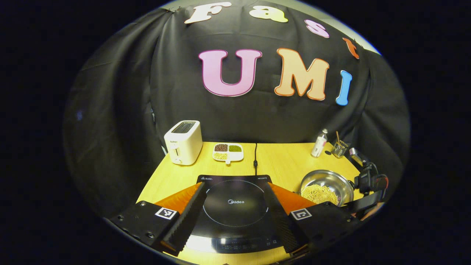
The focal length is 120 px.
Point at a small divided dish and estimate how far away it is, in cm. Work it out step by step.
Position in the image: (228, 151)
Opposite edges: (212, 153), (243, 153)
Size in pixels = 243 - 212 = 31 px
True size ≈ 15.7 cm
Depth = focal length · true size / size in pixels = 120 · 15.7 / 31 = 60.8 cm
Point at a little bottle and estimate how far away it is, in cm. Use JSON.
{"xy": [321, 141], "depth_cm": 51.9}
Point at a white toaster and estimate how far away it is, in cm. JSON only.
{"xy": [182, 137], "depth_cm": 44.8}
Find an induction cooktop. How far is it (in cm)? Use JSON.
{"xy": [231, 223], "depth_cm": 22.6}
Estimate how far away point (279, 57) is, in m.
0.440
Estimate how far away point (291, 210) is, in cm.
7.6
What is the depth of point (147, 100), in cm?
54.8
